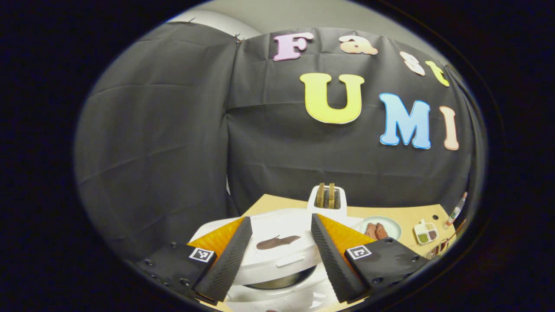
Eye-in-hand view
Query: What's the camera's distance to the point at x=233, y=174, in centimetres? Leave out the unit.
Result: 97.2
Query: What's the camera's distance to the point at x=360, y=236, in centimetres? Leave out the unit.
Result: 8.4
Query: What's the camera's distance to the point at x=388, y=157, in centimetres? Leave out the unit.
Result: 53.1
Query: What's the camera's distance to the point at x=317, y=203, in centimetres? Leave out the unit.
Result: 43.4
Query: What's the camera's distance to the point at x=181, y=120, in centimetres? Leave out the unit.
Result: 60.7
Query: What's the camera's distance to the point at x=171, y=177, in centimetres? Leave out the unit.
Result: 58.5
